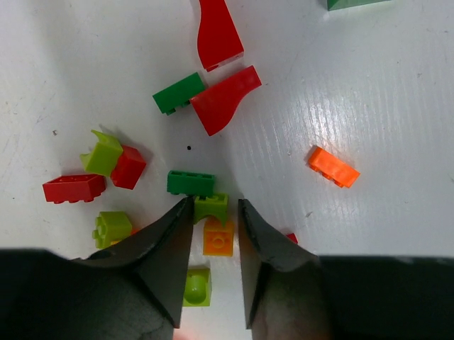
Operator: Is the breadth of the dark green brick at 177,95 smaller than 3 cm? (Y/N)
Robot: Y
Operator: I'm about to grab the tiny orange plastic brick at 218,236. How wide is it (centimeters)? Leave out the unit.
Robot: 1.5
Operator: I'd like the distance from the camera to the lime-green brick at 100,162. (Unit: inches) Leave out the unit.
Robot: 5.2
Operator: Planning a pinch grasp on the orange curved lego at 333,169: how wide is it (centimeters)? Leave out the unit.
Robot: 1.1
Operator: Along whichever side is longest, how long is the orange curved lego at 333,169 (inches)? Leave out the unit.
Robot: 1.0
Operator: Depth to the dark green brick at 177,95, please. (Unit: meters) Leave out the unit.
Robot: 0.130
